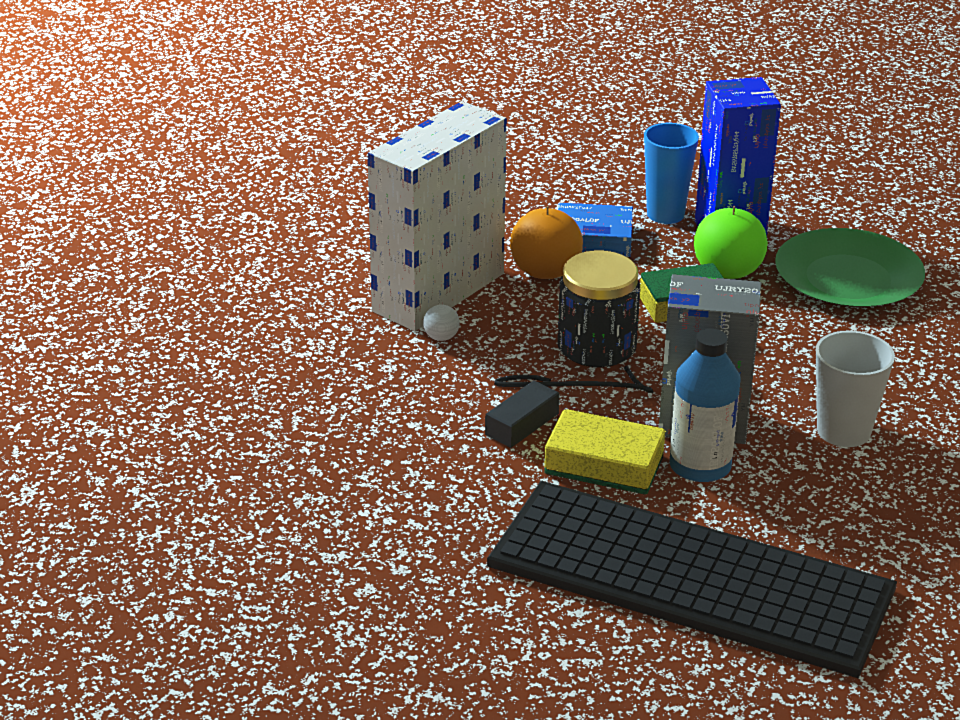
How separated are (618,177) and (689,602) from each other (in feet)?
2.69

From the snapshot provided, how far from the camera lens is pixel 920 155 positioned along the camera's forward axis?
2.50 metres

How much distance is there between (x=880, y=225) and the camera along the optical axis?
92.80 inches

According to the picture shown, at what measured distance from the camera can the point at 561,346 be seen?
2.11 meters

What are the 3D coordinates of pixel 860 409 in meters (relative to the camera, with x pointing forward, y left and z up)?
(1.955, -0.383, -0.050)

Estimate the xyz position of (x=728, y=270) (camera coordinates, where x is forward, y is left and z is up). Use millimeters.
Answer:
(2219, -284, 102)

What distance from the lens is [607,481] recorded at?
192.9 centimetres

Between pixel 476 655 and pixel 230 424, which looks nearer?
pixel 476 655

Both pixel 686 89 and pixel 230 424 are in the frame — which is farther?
pixel 686 89

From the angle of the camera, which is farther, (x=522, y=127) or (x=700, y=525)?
(x=522, y=127)

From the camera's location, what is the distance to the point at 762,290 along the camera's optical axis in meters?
2.23

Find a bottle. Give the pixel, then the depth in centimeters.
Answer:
(705, 411), 189.0 centimeters

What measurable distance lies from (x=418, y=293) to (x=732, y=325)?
1.273 ft

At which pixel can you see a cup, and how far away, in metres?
(850, 385), 1.934 metres

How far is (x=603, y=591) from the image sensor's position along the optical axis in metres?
1.78

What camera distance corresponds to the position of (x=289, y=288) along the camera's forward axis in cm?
222.9

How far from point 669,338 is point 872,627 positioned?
361 mm

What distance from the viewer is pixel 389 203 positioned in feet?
6.85

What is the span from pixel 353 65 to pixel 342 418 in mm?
831
